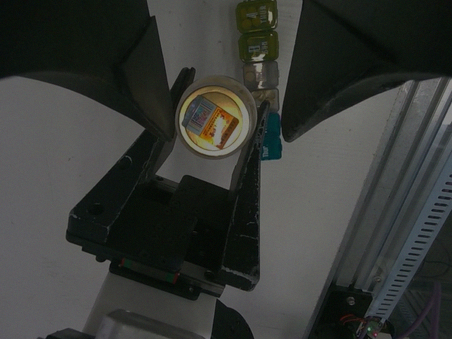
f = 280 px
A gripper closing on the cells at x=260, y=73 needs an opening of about 3.8 cm.
